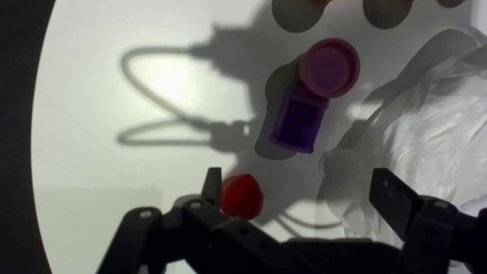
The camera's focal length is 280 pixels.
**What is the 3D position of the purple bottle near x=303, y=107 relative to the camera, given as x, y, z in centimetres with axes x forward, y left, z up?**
26.1, -5.5, 2.9

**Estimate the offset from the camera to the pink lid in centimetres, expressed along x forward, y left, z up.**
23.9, -7.3, 6.4

